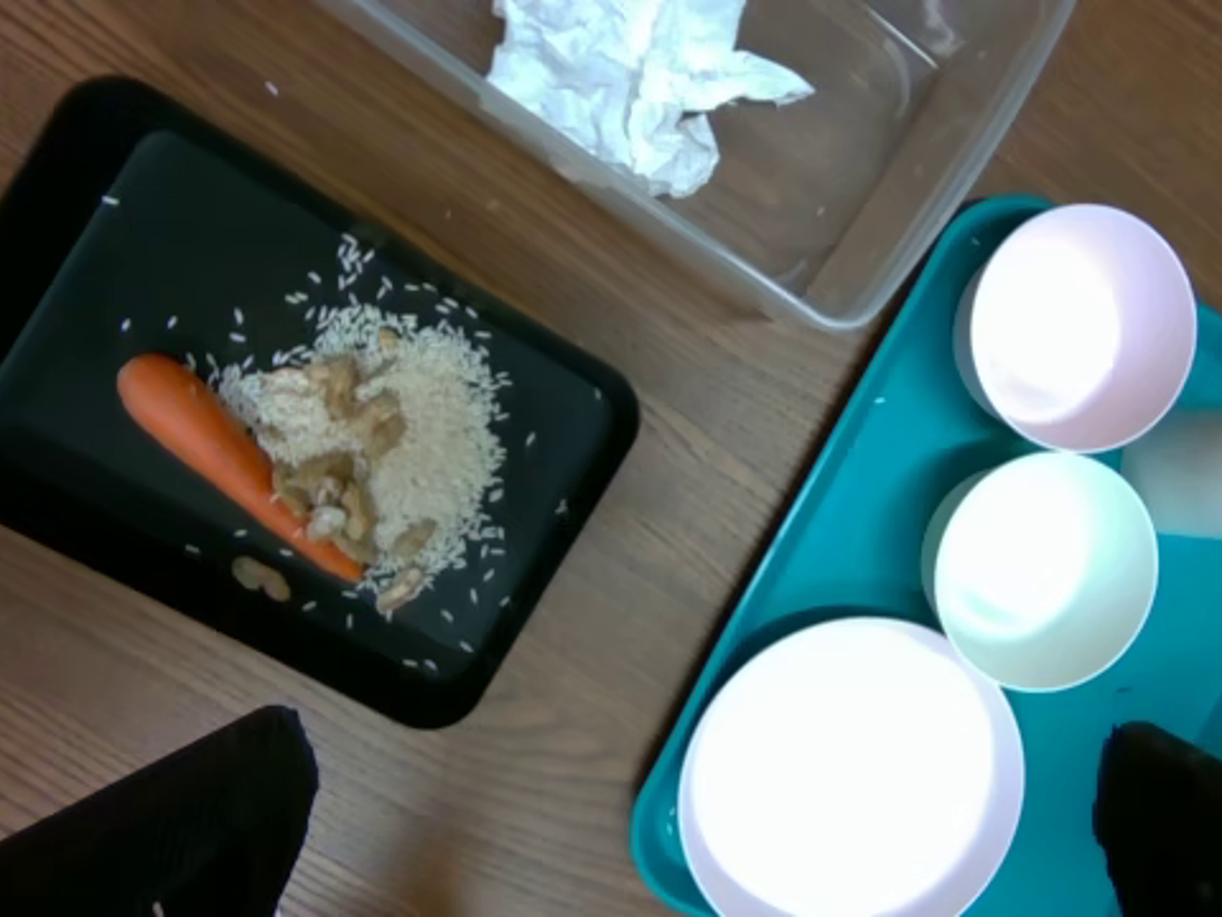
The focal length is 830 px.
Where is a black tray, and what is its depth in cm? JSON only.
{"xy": [85, 268], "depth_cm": 36.7}
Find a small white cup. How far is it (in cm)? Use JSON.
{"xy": [1042, 538], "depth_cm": 43.8}
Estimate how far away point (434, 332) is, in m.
0.39
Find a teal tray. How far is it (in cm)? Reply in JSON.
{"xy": [1195, 678], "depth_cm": 47.8}
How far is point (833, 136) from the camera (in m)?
0.42
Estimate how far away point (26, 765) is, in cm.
38.3
